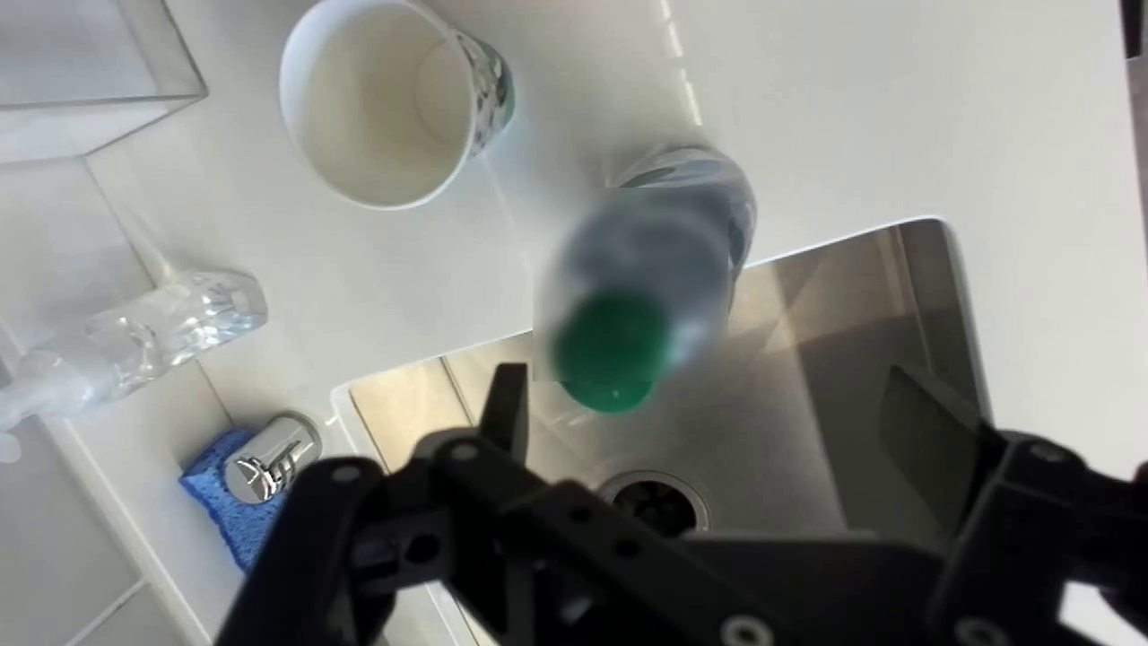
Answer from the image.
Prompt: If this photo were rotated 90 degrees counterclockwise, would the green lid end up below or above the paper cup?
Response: above

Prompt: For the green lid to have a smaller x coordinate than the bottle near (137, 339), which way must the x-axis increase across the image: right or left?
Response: left

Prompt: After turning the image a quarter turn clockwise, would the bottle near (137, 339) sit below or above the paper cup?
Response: above

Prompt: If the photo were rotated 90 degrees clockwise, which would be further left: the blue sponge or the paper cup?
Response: the blue sponge

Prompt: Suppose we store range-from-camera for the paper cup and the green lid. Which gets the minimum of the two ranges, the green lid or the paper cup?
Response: the green lid

